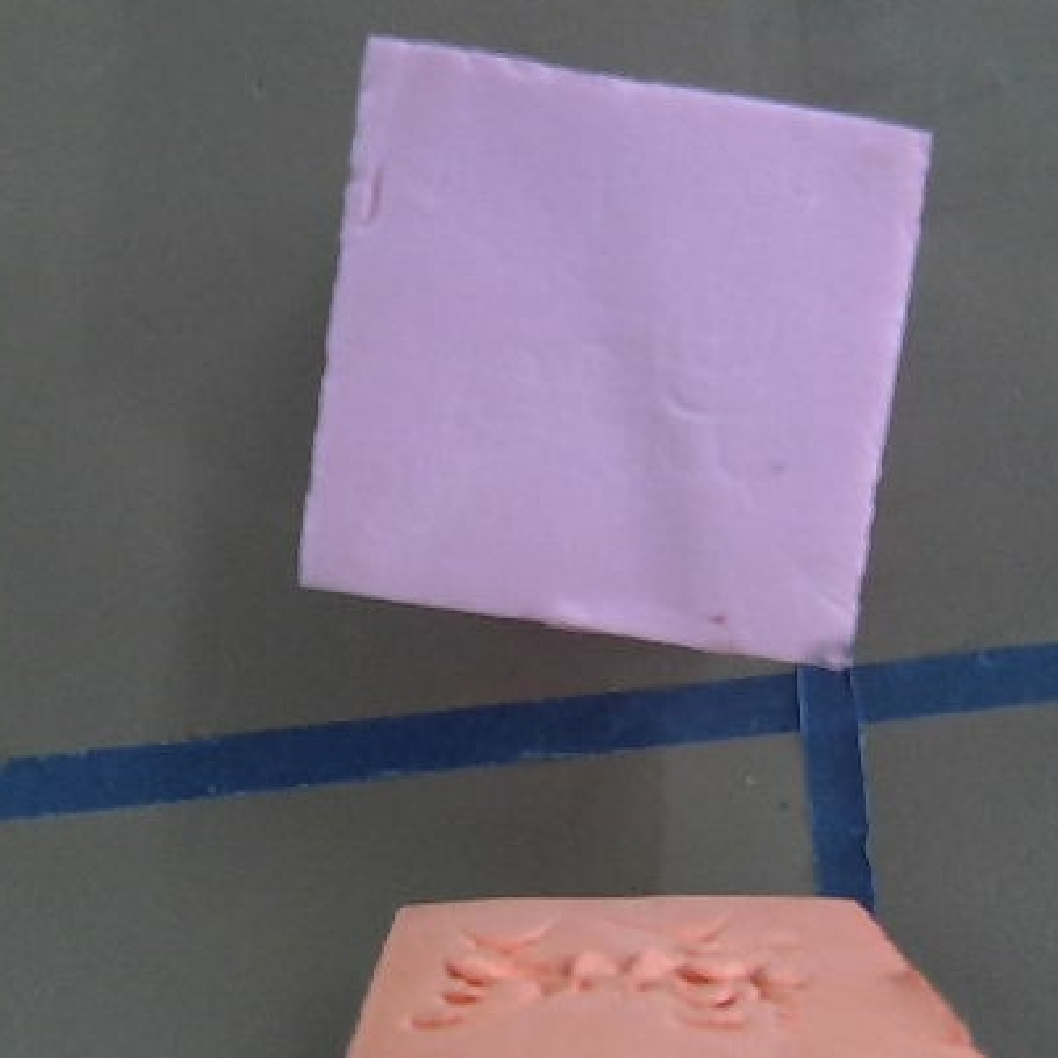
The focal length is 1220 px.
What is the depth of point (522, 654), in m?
0.195
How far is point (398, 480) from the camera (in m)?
0.133
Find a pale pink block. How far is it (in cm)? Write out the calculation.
Pixel: (617, 327)
Edge pixels: (334, 309), (890, 397)
Span in pixels = √((890 - 334)² + (397 - 309)²) = 563 px
True span ≈ 6.2 cm
Distance = focal length · true span / span in pixels = 1220 · 6.2 / 563 = 13.4 cm
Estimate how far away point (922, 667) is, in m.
0.198
